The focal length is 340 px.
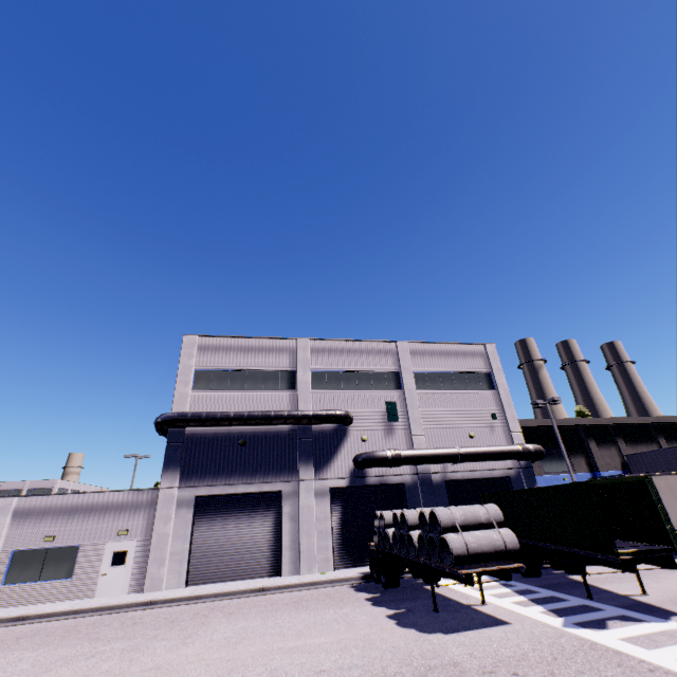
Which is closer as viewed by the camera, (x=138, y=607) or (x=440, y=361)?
(x=138, y=607)

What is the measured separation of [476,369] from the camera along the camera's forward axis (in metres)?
27.8

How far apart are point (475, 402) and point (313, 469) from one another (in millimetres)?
13563

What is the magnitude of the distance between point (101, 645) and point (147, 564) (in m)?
7.76

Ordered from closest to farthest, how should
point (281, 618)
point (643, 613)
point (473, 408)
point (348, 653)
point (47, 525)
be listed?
1. point (348, 653)
2. point (643, 613)
3. point (281, 618)
4. point (47, 525)
5. point (473, 408)

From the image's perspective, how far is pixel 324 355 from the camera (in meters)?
25.7

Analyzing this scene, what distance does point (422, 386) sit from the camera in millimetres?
26250

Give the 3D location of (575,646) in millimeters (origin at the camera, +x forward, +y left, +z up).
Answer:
(8164, -5728, -7437)

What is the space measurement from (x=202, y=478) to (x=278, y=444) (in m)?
4.85

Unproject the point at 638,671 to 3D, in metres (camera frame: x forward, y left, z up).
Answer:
(6.87, -6.08, -6.75)

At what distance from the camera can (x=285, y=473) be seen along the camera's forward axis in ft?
70.1

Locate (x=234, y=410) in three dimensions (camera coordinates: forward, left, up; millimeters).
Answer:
(22531, 6935, -4823)

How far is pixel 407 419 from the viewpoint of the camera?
24.6m

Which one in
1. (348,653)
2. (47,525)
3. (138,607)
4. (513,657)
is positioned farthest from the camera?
(47,525)

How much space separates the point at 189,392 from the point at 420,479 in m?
16.4

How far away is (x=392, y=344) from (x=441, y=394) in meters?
5.36

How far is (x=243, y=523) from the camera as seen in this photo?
1997cm

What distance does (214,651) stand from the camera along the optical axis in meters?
9.65

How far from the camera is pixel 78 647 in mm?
10773

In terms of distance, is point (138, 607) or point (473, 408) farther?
point (473, 408)

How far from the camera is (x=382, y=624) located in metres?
10.8

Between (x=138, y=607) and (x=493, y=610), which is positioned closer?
(x=493, y=610)

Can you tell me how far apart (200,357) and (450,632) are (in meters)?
20.4
